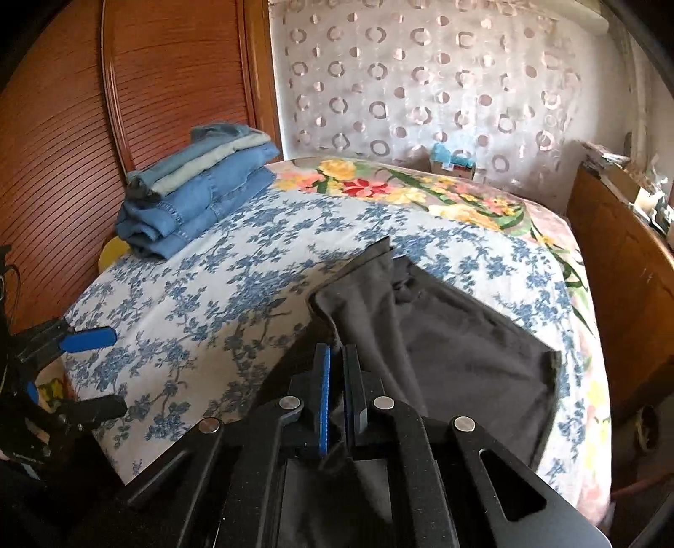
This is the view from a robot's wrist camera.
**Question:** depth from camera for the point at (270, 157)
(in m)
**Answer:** 0.354

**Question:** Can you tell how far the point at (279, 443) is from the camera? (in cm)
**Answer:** 6.2

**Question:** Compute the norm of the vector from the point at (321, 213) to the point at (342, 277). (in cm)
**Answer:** 18.8

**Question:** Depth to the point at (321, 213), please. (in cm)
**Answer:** 36.1

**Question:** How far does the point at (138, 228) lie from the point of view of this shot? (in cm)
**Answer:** 27.6

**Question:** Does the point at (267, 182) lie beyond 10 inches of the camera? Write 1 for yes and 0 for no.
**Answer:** 1

